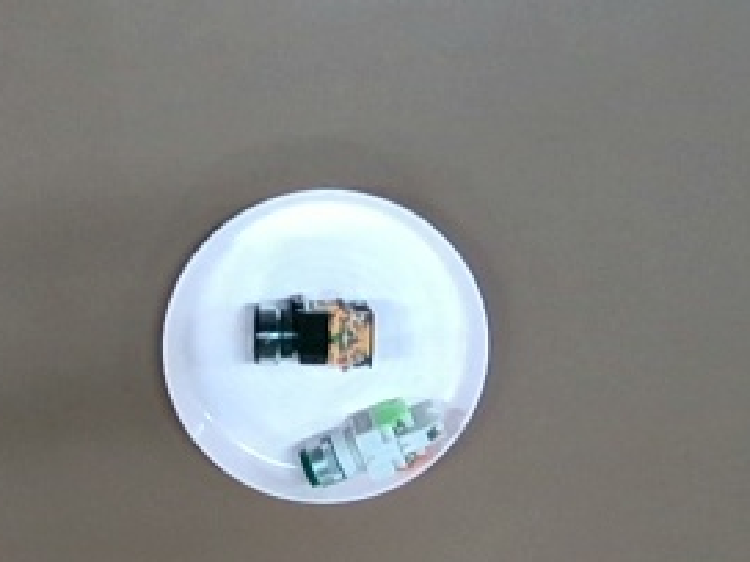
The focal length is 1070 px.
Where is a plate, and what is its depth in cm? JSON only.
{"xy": [312, 243], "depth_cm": 60.1}
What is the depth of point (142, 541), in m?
0.653
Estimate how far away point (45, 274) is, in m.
0.617
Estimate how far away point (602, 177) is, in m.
0.594
